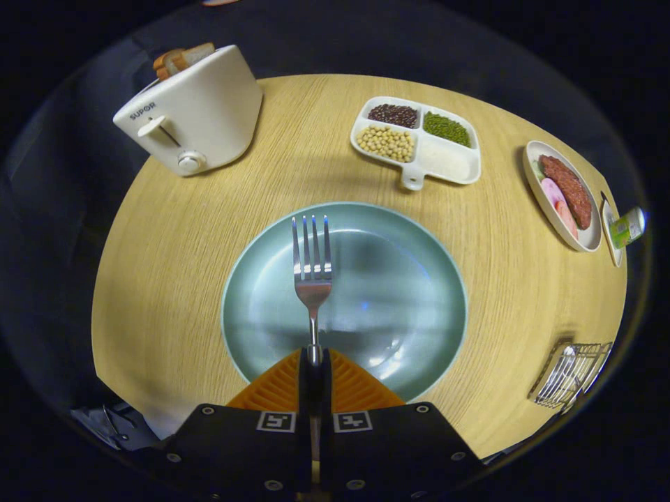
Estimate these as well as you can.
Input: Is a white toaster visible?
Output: Yes.
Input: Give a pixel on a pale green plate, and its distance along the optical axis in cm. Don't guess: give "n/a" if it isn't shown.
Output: (408, 306), 19.6cm
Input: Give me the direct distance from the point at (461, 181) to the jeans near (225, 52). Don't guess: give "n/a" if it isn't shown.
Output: n/a
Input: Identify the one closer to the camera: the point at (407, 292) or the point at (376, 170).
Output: The point at (407, 292).
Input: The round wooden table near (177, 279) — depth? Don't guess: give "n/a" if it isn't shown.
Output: 23.3cm.
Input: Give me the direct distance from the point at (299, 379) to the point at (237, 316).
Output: 11.6cm.
